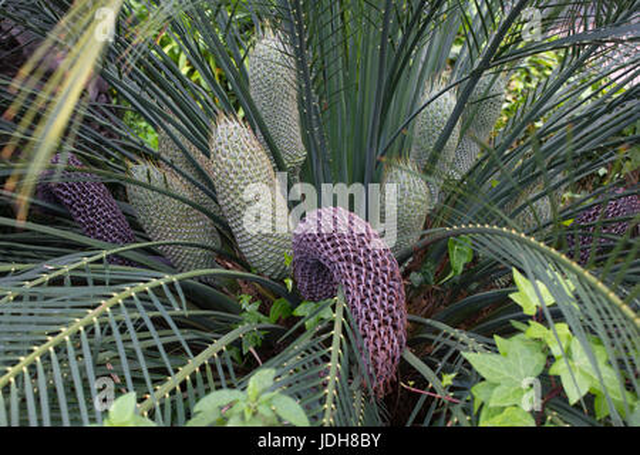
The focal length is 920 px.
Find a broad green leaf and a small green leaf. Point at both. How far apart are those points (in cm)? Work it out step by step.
Broad green leaf: pixel (511, 418), depth ≈ 106.6 cm
Small green leaf: pixel (218, 400), depth ≈ 105.6 cm
Offset in the image plane ≈ 34.0 cm
Depth offset = 106.6 − 105.6 = 1.0 cm
Total distance = √(offset in the image plane² + depth offset²) = √(34.0² + 1.0²) = 34.0 cm
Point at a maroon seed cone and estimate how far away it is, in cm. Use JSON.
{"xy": [360, 282], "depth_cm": 127.1}
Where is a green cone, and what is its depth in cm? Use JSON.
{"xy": [251, 196], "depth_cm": 141.8}
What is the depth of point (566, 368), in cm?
108.4
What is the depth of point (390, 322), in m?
1.262
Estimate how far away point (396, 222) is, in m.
1.469
